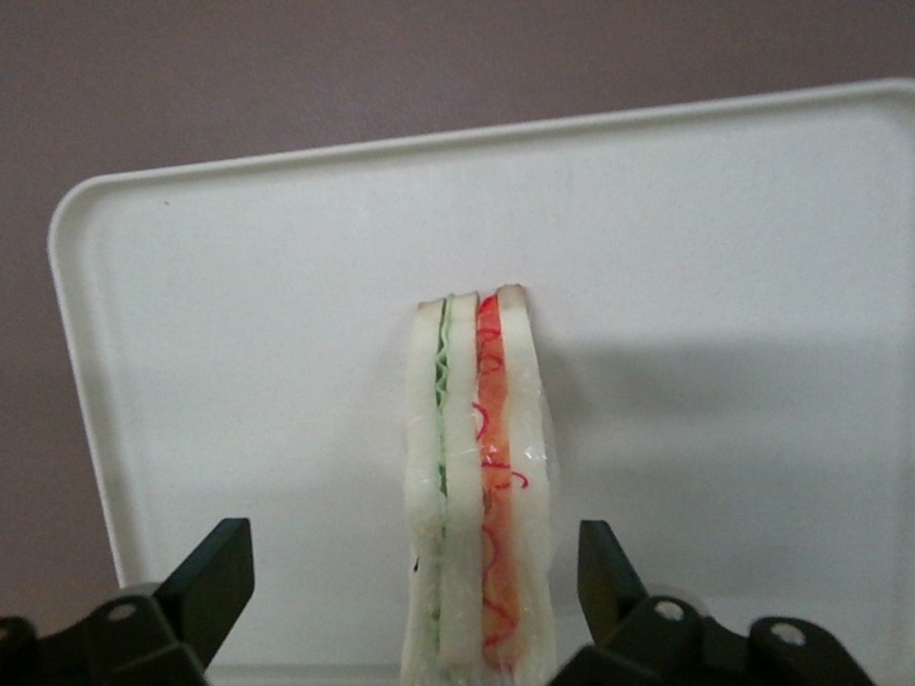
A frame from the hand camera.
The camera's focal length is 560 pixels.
You're looking through the wrist camera. How would you move to aim straight at the sandwich @ (478, 488)? Report lengths in millimeters. Just the number. Positive means right and up.
Answer: [18, 3]
distance camera the sandwich @ (478, 488)
Report lengths in millimeters. Just the number.
Answer: 185
